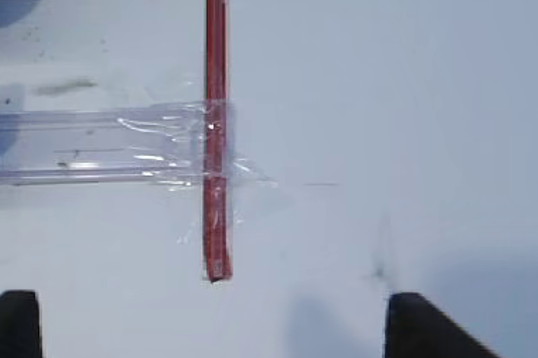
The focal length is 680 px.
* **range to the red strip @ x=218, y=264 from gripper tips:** 0.176 metres
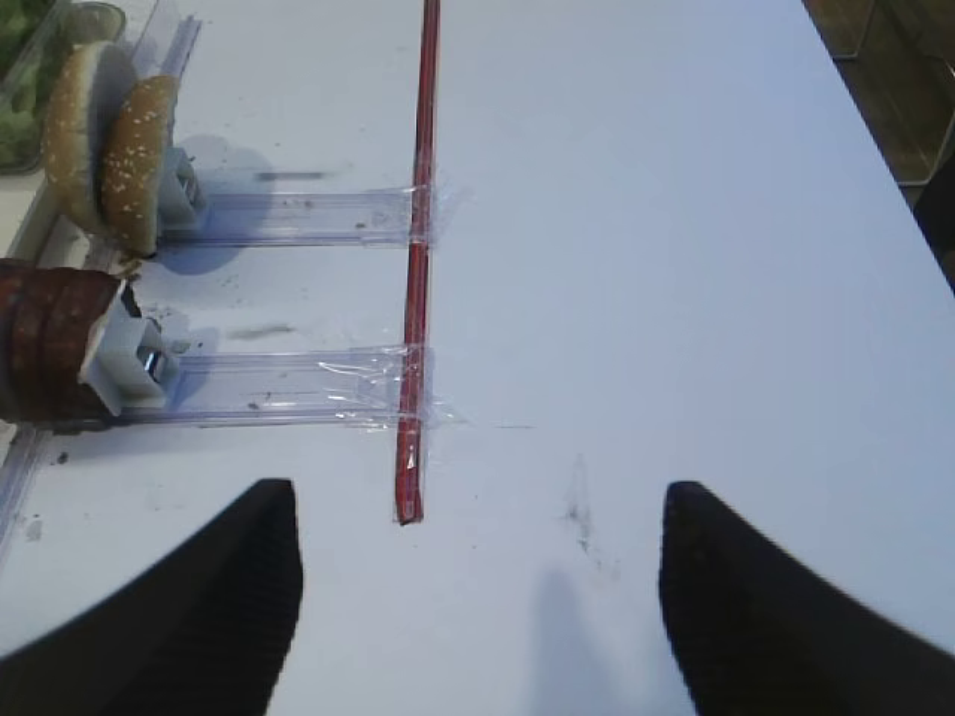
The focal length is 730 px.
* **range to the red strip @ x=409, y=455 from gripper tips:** 0.201 metres
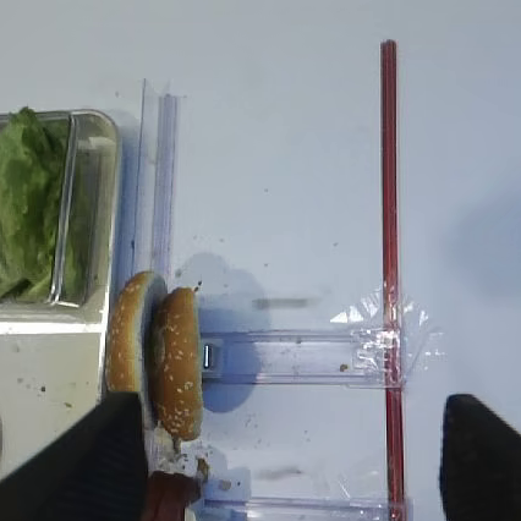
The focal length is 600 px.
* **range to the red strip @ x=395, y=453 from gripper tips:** 0.283 metres
